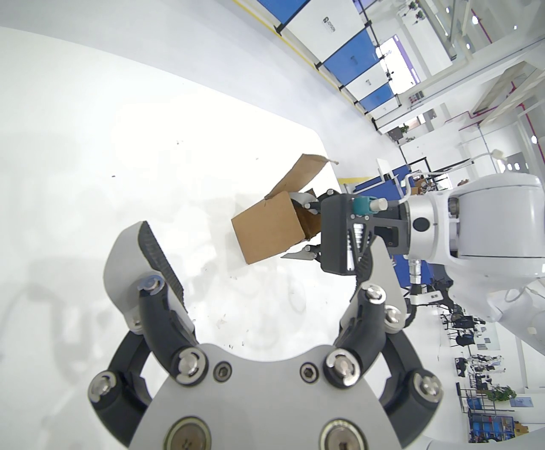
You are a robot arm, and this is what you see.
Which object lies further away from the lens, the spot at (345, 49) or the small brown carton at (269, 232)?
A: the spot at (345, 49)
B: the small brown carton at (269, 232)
A
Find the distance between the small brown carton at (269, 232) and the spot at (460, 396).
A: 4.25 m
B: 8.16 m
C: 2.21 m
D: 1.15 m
B
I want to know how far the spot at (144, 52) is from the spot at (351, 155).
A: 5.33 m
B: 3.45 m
B
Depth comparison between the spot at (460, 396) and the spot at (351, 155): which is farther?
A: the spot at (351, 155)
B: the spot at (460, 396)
B
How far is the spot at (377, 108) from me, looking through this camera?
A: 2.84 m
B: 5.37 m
B
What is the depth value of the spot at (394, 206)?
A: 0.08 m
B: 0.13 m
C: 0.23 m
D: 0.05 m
C
